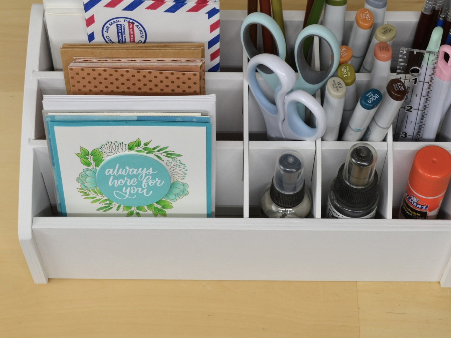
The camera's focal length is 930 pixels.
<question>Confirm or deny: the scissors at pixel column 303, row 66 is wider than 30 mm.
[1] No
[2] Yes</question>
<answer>[2]</answer>
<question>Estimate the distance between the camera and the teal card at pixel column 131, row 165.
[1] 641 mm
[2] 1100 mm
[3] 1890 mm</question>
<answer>[1]</answer>
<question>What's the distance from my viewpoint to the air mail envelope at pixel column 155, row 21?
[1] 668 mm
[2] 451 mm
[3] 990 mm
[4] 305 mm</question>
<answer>[1]</answer>
